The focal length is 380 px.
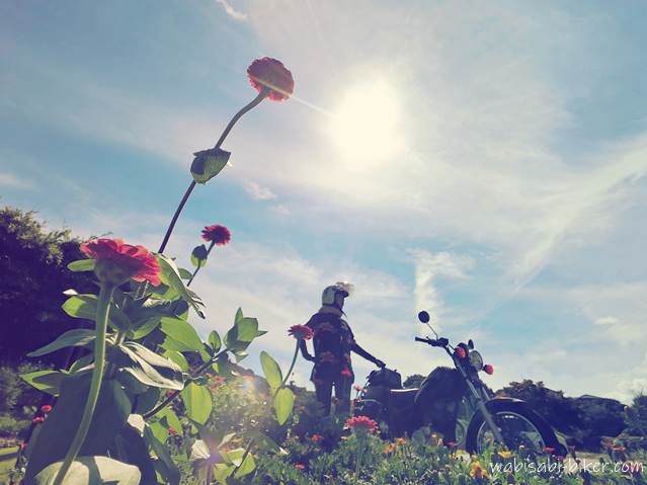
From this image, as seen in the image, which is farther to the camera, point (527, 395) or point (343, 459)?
point (527, 395)

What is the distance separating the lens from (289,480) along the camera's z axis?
3.50 meters

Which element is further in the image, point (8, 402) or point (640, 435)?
point (8, 402)

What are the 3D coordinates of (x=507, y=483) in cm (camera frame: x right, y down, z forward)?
(154, 201, 314)

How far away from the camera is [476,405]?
4.97 meters

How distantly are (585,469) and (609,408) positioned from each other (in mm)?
3612

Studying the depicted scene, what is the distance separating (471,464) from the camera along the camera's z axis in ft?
11.9

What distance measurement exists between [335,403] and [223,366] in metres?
5.97

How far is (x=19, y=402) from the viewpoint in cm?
904

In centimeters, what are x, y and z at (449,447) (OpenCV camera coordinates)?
(153, 249, 459)

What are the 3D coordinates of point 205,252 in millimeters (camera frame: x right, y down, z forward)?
(-631, 54, 2007)

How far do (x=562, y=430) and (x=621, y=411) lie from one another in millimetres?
1545

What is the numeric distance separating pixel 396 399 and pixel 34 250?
8.37 meters

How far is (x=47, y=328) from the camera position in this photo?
8.20 metres

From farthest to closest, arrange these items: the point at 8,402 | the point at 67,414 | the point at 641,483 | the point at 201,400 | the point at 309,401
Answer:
the point at 8,402, the point at 309,401, the point at 641,483, the point at 201,400, the point at 67,414

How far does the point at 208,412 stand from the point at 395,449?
3.69 metres

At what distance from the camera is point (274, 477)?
355 cm

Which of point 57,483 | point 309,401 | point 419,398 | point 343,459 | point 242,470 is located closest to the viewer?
point 57,483

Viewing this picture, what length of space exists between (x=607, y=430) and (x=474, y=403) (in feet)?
9.76

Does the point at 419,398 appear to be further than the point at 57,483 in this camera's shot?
Yes

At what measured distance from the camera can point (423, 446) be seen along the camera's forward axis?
4479mm

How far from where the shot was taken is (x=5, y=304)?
310 inches

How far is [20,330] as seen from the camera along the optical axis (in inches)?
319
